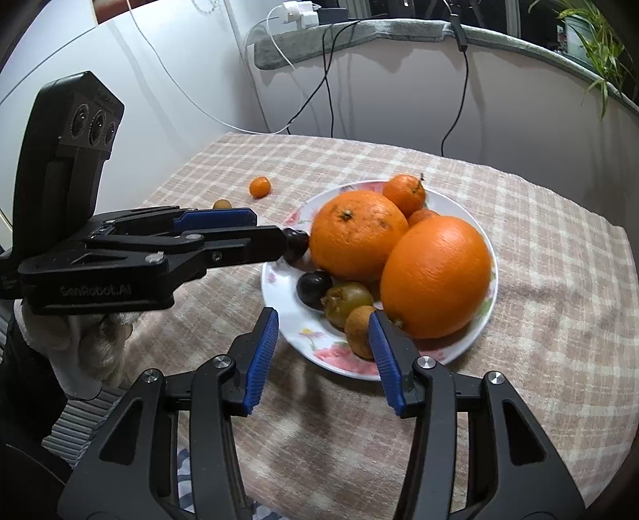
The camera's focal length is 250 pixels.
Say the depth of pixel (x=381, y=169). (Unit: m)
0.296 m
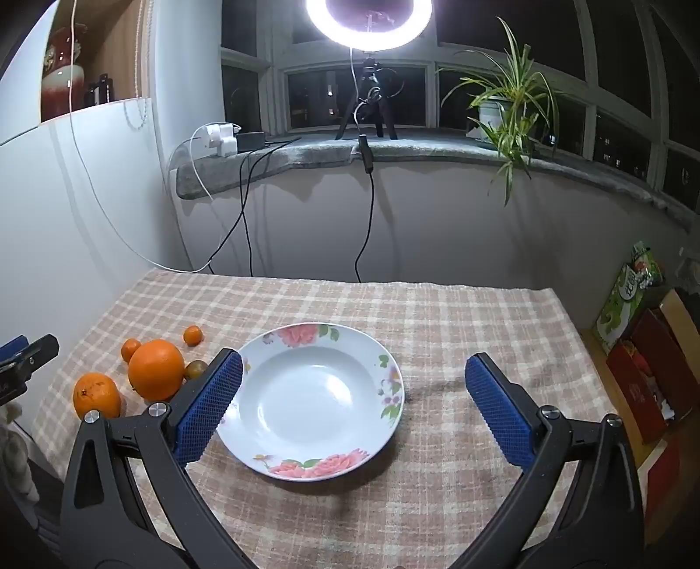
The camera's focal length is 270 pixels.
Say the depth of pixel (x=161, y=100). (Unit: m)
0.420 m
